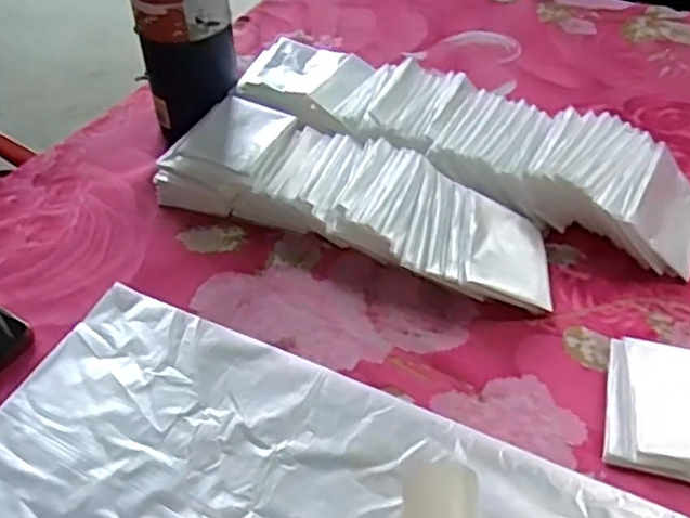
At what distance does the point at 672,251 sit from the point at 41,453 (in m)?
0.42

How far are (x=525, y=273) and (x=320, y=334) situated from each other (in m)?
0.14

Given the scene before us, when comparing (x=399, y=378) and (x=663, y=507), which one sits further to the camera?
(x=399, y=378)

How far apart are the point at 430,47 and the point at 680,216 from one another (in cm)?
31.8

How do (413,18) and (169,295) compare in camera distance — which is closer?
(169,295)

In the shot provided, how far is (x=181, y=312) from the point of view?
0.51m

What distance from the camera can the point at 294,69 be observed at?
63.4cm

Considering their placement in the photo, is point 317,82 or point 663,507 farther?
point 317,82

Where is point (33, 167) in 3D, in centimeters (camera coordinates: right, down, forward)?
(-25.9, -7.6, 61.7)

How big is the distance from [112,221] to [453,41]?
1.265 feet

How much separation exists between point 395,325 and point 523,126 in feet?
0.63

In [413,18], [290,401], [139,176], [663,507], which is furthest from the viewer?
[413,18]

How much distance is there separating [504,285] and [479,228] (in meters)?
0.04

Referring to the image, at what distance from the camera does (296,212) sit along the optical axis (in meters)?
0.54

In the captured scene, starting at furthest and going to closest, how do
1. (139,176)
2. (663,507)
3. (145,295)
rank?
1. (139,176)
2. (145,295)
3. (663,507)

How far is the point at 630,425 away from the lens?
42.3cm

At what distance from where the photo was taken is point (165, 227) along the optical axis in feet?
1.87

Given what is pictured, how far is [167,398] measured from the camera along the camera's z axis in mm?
458

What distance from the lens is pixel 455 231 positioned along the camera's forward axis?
51.1cm

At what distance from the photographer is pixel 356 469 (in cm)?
41.9

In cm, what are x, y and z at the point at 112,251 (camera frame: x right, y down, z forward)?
(-17.2, -0.5, 55.0)

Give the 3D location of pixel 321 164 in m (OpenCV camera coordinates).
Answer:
(-0.018, -0.071, 0.560)

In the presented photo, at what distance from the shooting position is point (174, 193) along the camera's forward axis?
0.58 metres
